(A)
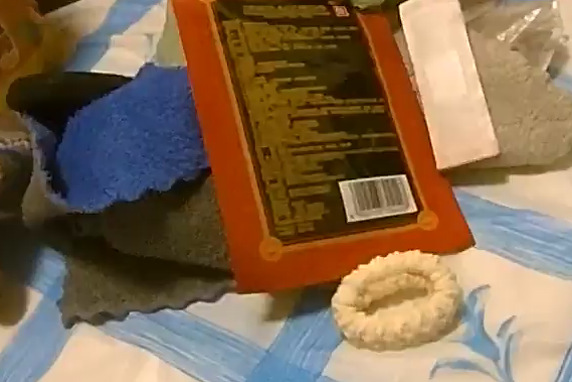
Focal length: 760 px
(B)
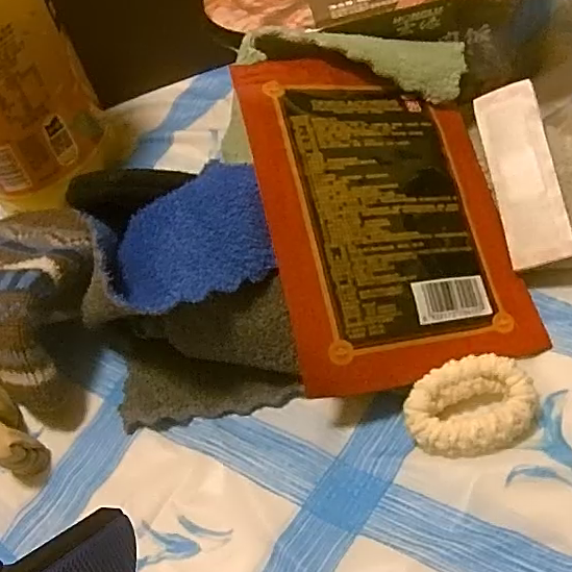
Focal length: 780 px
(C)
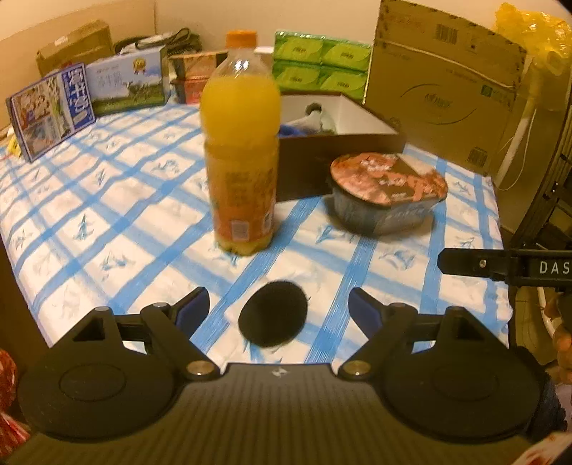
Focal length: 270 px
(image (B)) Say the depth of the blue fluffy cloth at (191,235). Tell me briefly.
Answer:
The z-distance from the camera to the blue fluffy cloth at (191,235) is 308 millimetres.
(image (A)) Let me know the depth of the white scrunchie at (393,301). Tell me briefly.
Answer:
The camera is separated from the white scrunchie at (393,301) by 321 millimetres.
